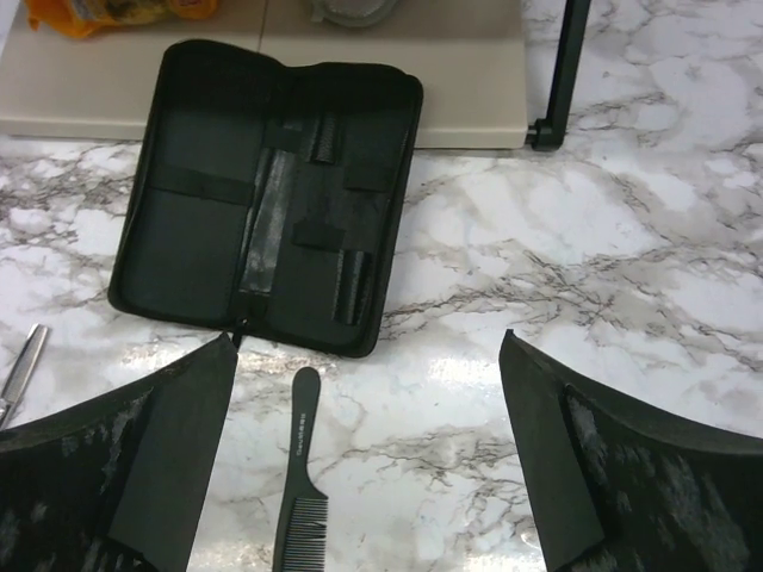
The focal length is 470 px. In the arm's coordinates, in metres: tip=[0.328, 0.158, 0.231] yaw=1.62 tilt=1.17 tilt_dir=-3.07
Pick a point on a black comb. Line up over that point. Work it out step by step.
Black comb: pixel (301, 536)
Going straight down, the gripper lands at: (387, 397)
Error right in the image ≈ -0.063 m
Error up in the image ≈ -0.097 m
Image right, in the arm's axes = (cos(yaw), sin(yaw)) = (cos(1.62), sin(1.62)) = (-0.049, 0.999)
Image up, in the arm's axes = (-sin(yaw), cos(yaw)) = (-0.999, -0.049)
Move = error right × image right + error up × image up = -0.063 × (-0.049, 0.999) + (-0.097) × (-0.999, -0.049) = (0.100, -0.058) m
Goal = tip + move = (0.328, 0.158) + (0.100, -0.058) = (0.428, 0.100) m
Distance to move = √(0.100² + (-0.058)²) = 0.116 m
Lined up already (within 0.02 m)? 0.116 ≥ 0.02, so no
